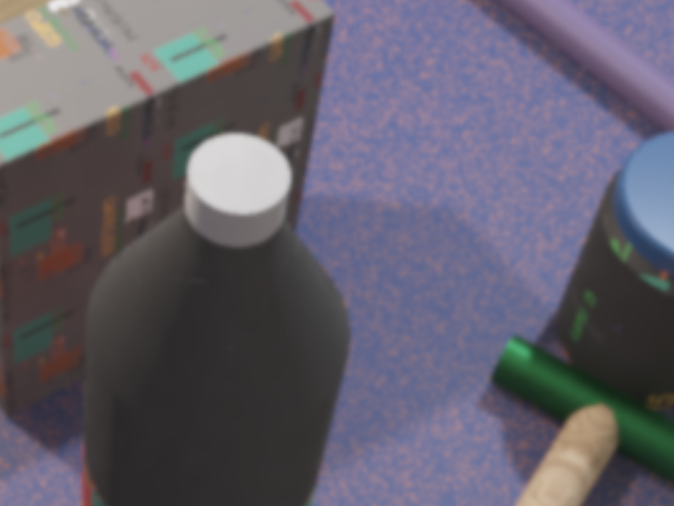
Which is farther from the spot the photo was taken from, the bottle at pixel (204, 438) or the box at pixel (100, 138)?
the box
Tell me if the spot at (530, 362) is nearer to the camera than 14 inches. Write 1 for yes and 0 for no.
0
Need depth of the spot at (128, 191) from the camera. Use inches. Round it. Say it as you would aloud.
twenty-nine inches
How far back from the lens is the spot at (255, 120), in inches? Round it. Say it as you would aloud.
thirty inches
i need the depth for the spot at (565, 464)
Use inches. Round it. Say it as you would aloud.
thirty-two inches
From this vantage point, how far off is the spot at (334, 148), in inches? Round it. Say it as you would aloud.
thirty-seven inches
